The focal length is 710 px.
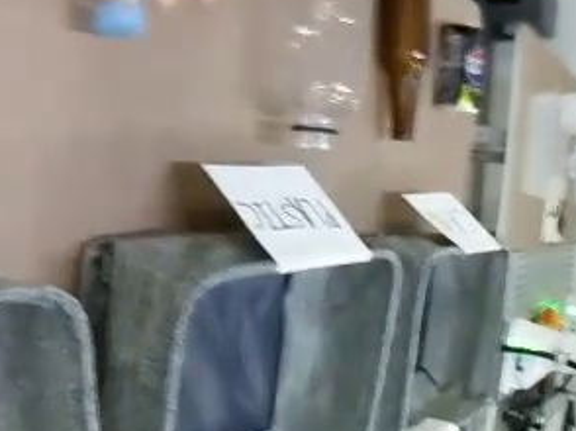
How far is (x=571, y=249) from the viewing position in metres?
2.52

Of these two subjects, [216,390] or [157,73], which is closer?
[157,73]

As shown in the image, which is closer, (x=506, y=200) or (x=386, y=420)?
(x=386, y=420)

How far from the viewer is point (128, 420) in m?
0.42

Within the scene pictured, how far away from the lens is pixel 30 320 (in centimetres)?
35.7

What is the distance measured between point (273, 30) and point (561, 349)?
5.192ft

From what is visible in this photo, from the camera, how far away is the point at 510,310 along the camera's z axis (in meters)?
1.93

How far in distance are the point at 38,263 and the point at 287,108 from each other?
0.29 m

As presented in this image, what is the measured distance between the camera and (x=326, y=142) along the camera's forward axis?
68.9 centimetres

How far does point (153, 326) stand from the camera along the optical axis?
1.341 feet

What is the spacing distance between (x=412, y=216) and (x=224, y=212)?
1.168ft

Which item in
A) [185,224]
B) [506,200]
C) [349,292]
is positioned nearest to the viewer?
[185,224]

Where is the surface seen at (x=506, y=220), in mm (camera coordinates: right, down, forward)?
(570, 3, 1800)

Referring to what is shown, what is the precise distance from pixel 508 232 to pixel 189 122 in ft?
4.75

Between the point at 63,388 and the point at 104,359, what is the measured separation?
3.17 inches

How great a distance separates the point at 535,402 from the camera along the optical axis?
2.26 m

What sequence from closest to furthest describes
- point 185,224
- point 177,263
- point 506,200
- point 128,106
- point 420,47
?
point 177,263 < point 128,106 < point 185,224 < point 420,47 < point 506,200

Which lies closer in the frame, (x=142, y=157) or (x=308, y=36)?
(x=142, y=157)

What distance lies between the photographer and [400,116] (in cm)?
76.4

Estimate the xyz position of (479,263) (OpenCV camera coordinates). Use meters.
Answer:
(0.254, 0.059, 0.919)

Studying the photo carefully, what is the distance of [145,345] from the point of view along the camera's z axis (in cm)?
41.1

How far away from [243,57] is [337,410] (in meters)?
0.33

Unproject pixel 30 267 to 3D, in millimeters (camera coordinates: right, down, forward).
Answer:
(-159, 30, 420)
